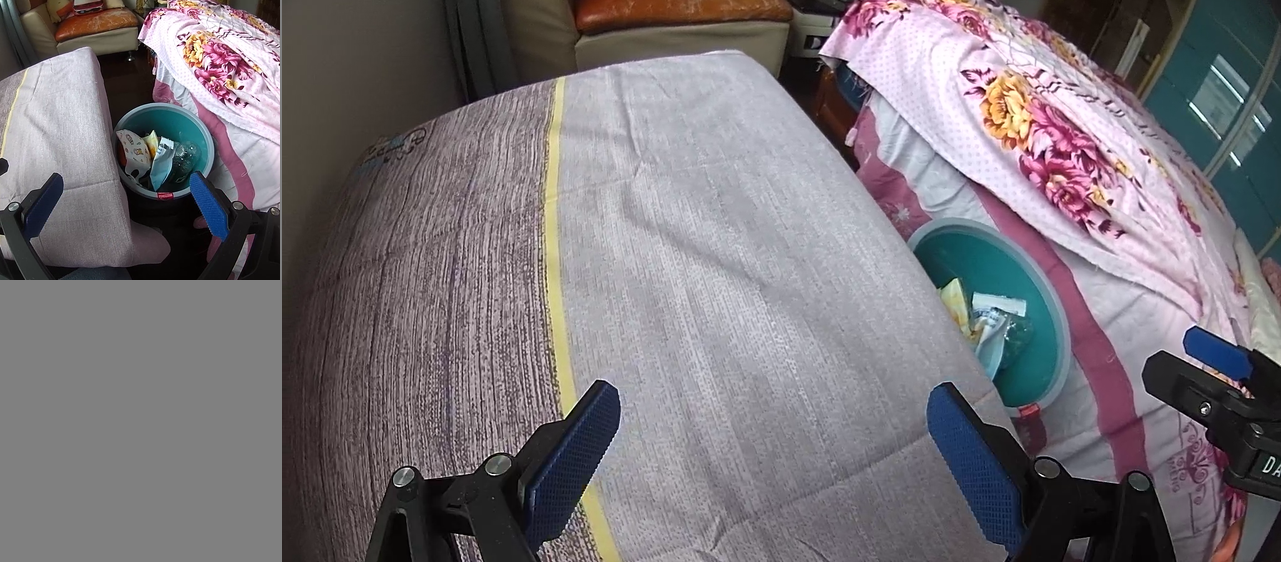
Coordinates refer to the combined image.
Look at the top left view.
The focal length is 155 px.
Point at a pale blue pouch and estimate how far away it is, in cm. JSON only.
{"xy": [161, 167], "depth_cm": 33.9}
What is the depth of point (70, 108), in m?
0.333
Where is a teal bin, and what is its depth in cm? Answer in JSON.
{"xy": [182, 119], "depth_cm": 39.2}
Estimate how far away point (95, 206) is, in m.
0.214
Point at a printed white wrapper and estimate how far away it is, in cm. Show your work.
Pixel: (133, 148)
Opposite edges: (130, 131), (141, 177)
Size in pixels = √((141 - 130)² + (177 - 131)²) = 47 px
Actual size ≈ 11.0 cm
Distance from the camera = focal length · actual size / size in pixels = 155 · 11.0 / 47 = 36.3 cm
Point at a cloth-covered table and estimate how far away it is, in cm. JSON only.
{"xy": [59, 119], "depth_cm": 32.0}
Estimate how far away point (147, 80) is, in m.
1.163
